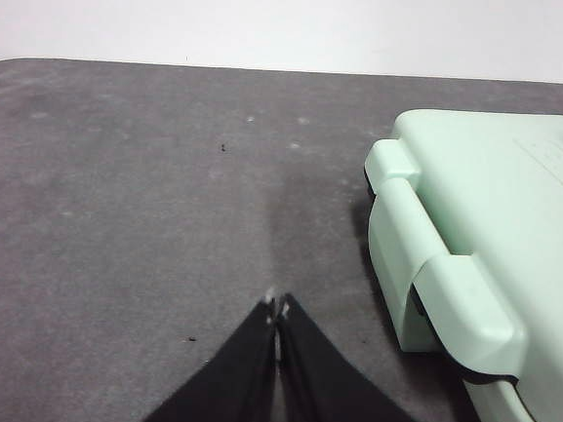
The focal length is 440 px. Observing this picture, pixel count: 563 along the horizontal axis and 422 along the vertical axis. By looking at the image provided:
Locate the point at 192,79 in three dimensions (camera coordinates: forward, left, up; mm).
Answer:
(634, 128, 190)

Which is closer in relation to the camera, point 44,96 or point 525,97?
point 44,96

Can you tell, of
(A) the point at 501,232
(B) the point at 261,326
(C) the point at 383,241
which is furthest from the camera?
(C) the point at 383,241

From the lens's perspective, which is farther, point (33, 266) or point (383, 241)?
point (33, 266)

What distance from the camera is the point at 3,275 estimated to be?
11.36 inches

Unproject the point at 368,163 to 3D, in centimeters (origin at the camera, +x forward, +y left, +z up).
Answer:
(31.1, -6.1, 3.4)

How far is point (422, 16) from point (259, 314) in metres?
0.675

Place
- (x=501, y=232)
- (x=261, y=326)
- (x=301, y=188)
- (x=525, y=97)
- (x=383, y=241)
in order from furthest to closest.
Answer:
(x=525, y=97)
(x=301, y=188)
(x=383, y=241)
(x=501, y=232)
(x=261, y=326)

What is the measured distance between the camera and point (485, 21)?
67.2 centimetres

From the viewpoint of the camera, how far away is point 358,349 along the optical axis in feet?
0.849

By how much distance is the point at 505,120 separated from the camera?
0.329m

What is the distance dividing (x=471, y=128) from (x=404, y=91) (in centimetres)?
35.2

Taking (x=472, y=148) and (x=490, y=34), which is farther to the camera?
(x=490, y=34)

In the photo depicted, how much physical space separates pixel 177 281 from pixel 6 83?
45.7 cm

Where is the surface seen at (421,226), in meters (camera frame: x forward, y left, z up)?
(0.236, -0.074, -0.008)

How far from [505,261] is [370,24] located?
1.833ft

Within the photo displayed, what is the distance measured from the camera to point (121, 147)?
0.443m

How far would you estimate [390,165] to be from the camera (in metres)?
0.282

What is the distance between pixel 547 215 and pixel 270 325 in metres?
0.185

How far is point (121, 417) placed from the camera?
21.7 centimetres

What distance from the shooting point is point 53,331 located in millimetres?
255

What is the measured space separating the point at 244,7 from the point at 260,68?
9.1cm

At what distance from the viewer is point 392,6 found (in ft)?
2.139
